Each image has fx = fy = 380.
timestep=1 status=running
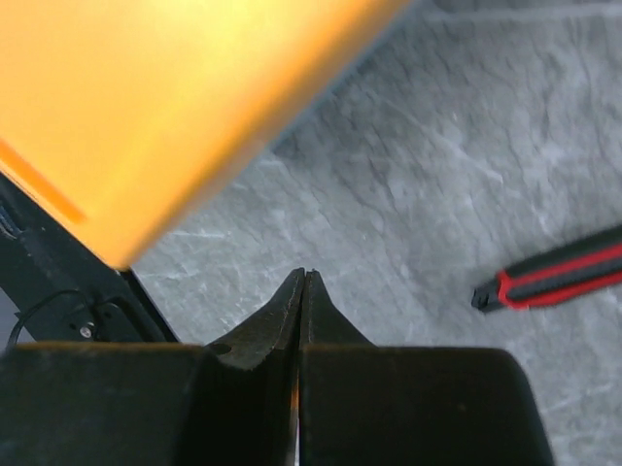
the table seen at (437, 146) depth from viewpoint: 21.8 centimeters
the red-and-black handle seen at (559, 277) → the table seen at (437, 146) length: 10.5 centimeters
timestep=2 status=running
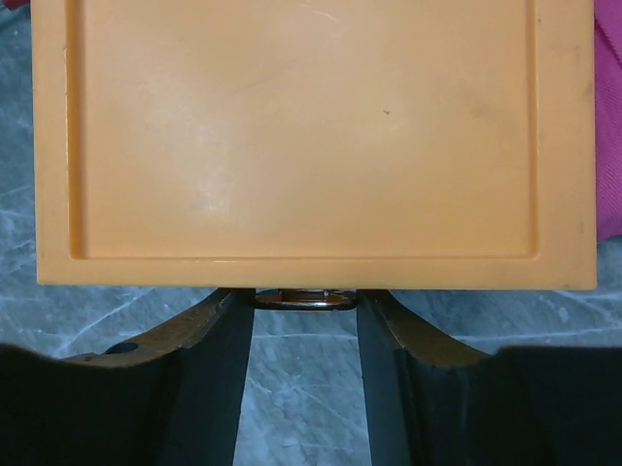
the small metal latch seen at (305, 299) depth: 12.9 centimeters
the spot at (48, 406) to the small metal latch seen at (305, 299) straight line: 9.1 centimeters
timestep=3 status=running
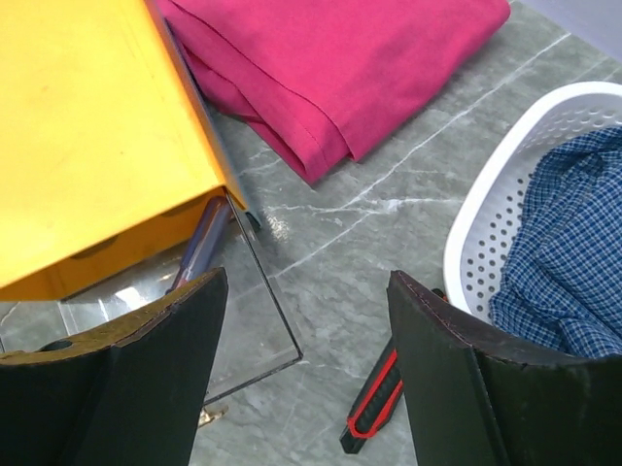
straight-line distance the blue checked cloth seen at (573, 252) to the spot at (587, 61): 22.8 centimeters
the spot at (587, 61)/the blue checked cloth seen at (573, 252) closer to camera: the blue checked cloth seen at (573, 252)
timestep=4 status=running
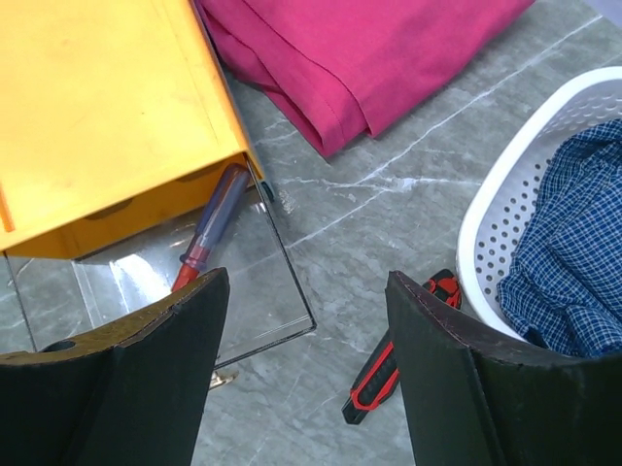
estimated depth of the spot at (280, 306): 35.9 centimeters
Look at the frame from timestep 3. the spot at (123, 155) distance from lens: 23.3 centimeters
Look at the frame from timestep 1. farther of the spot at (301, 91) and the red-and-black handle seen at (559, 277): the red-and-black handle seen at (559, 277)
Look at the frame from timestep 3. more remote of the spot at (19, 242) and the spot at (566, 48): the spot at (566, 48)
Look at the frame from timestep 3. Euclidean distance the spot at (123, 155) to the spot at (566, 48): 44.3 centimeters
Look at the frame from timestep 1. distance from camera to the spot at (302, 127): 22.6 centimeters
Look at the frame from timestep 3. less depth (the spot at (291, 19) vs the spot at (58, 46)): the spot at (58, 46)
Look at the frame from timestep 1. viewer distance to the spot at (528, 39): 18.9 centimeters
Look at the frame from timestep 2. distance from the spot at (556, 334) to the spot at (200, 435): 22.7 centimeters
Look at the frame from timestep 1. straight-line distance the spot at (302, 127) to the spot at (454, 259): 12.6 centimeters
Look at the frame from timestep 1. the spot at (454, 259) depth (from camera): 24.4 centimeters
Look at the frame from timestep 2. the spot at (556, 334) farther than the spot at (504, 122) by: 13.1 centimeters
